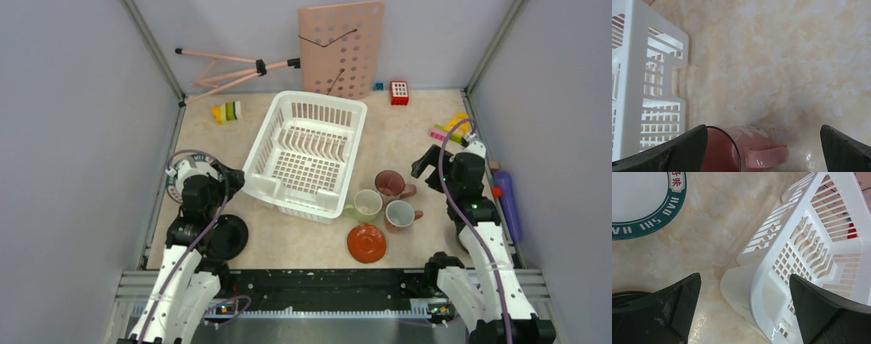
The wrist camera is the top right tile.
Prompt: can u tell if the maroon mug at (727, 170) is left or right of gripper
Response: left

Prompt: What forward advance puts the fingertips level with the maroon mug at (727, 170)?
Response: 2.5 centimeters

